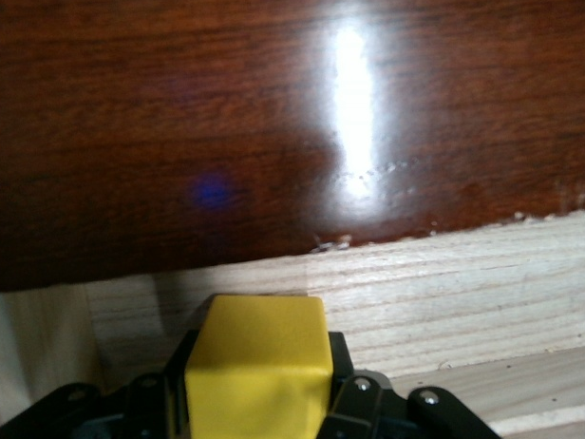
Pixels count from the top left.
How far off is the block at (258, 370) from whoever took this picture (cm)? 11.8 cm
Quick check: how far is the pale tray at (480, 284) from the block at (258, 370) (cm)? 13.1 cm
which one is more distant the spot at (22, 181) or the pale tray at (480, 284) the pale tray at (480, 284)
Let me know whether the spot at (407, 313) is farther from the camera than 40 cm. no
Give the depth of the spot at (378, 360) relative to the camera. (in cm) 18.9 cm
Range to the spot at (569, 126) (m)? 0.084 m
